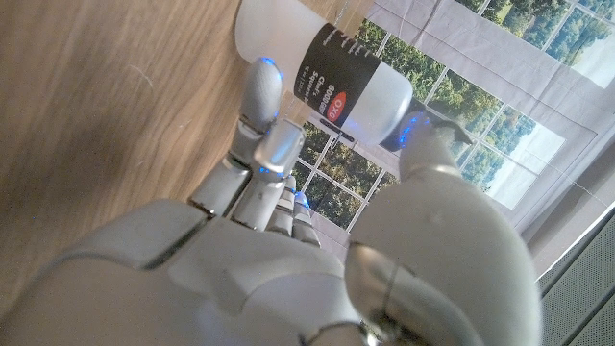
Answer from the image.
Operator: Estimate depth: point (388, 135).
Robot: About 0.17 m
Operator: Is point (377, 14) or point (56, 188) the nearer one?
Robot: Point (56, 188)
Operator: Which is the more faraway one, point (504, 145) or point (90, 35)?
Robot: Point (504, 145)
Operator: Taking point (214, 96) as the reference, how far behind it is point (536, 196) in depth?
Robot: About 0.46 m
